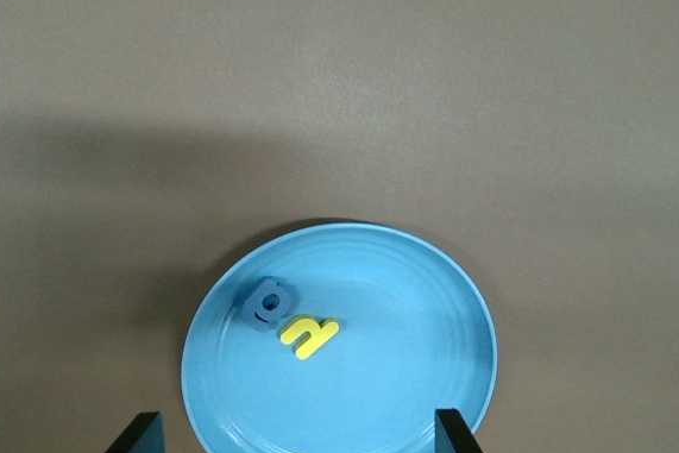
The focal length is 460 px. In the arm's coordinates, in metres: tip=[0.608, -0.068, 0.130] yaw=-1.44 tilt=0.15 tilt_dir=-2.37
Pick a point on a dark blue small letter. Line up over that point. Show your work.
Dark blue small letter: pixel (266, 302)
Spot straight below the gripper: (292, 299)
Offset right in the image ≈ -0.015 m
Offset up in the image ≈ -0.002 m
Image right, in the arm's axes = (cos(yaw), sin(yaw)) = (cos(-1.44), sin(-1.44)) = (0.130, -0.991)
Image up, in the arm's axes = (-sin(yaw), cos(yaw)) = (0.991, 0.130)
Move = offset right × image right + offset up × image up = -0.015 × (0.130, -0.991) + (-0.002) × (0.991, 0.130) = (-0.004, 0.015) m
Target = tip + move = (0.608, -0.068) + (-0.004, 0.015) = (0.604, -0.053) m
Length of the move = √((-0.004)² + 0.015²) = 0.016 m
Lined up already (within 0.02 m)? 0.016 < 0.02, so yes
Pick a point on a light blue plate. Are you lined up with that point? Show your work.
Light blue plate: pixel (423, 356)
Spot straight below the gripper: (292, 299)
Offset right in the image ≈ 0.087 m
Offset up in the image ≈ -0.047 m
Image right, in the arm's axes = (cos(yaw), sin(yaw)) = (cos(-1.44), sin(-1.44)) = (0.130, -0.991)
Image up, in the arm's axes = (-sin(yaw), cos(yaw)) = (0.991, 0.130)
Move = offset right × image right + offset up × image up = 0.087 × (0.130, -0.991) + (-0.047) × (0.991, 0.130) = (-0.035, -0.092) m
Target = tip + move = (0.608, -0.068) + (-0.035, -0.092) = (0.573, -0.160) m
Length of the move = √((-0.035)² + (-0.092)²) = 0.098 m
Lined up (within 0.02 m)? 0.098 ≥ 0.02, so no
